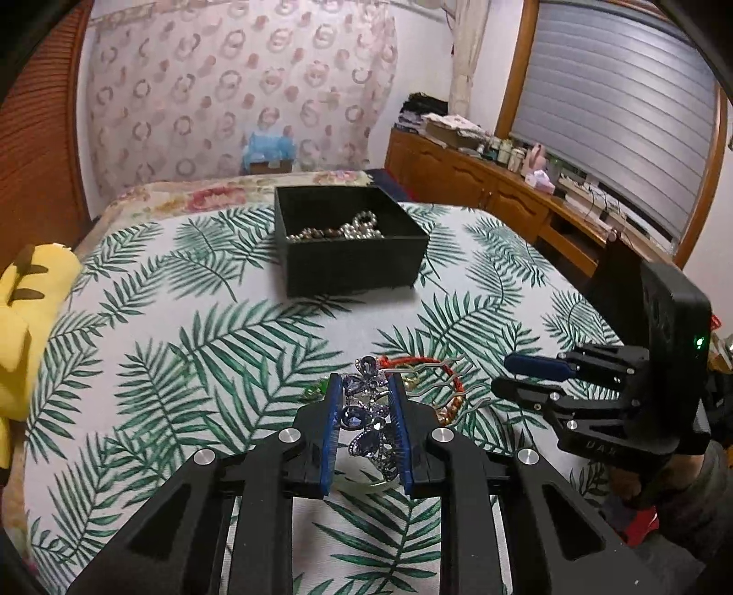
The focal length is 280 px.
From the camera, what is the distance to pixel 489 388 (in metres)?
0.204

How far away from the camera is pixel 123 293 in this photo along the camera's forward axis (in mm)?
203

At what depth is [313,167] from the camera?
194.6 centimetres

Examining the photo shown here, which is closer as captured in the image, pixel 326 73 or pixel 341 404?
pixel 341 404

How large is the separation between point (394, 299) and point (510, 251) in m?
0.257

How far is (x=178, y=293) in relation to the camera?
21.9 centimetres

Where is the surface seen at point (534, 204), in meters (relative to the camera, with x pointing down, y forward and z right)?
(-0.521, 1.127, 0.823)

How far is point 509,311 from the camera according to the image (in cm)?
28.3

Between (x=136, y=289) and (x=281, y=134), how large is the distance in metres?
1.990

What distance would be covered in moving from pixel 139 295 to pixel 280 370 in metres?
0.170

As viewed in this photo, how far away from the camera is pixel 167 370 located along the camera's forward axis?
0.165 meters

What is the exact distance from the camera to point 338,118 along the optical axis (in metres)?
1.746

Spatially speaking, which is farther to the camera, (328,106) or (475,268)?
(328,106)

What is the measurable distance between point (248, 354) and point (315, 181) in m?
1.241

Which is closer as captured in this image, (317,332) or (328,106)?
(317,332)

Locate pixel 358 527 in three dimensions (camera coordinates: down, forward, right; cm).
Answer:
(11.7, 11.9, -0.4)

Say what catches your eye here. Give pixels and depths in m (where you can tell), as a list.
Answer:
- wooden sideboard (481, 183): 1.390 m
- black open box (348, 247): 0.221 m
- purple-stoned hair comb (367, 412): 0.114 m
- yellow plush toy (23, 330)

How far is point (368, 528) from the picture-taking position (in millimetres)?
120
